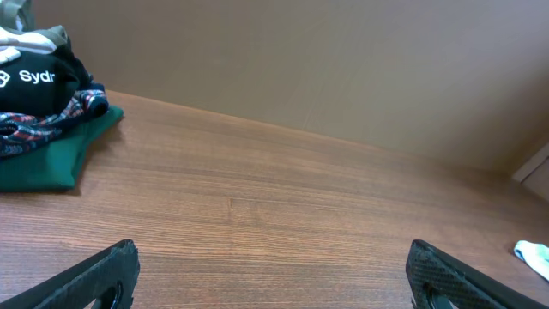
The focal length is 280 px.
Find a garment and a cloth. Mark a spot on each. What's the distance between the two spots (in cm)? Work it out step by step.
Garment: pixel (27, 131), depth ≈ 27.8 cm
Cloth: pixel (45, 170), depth ≈ 28.9 cm
Offset across the image ≈ 4.1 cm
Depth offset = 28.9 - 27.8 = 1.1 cm
Total distance = √(offset across the image² + depth offset²) = √(4.1² + 1.1²) = 4.2 cm
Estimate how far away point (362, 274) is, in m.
0.339
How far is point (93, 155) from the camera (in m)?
0.367
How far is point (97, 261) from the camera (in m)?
0.076
